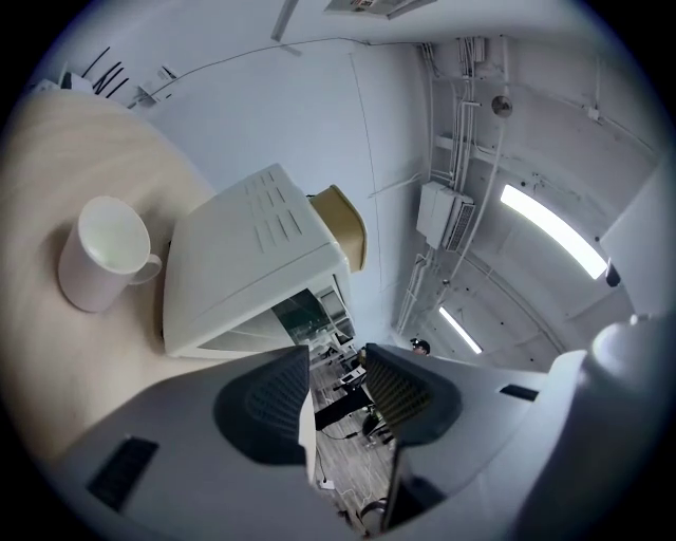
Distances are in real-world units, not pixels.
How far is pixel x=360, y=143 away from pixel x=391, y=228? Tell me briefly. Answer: They're about 149 centimetres apart.
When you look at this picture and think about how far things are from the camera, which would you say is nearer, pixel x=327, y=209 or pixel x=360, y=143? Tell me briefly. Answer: The closer one is pixel x=327, y=209.
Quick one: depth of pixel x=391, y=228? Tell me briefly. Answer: Looks like 260 centimetres.
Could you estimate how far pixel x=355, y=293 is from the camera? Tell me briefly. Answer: Estimated at 350 centimetres.
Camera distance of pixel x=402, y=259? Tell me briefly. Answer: Looks like 343 centimetres.
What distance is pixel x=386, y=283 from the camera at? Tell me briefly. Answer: Approximately 388 centimetres.
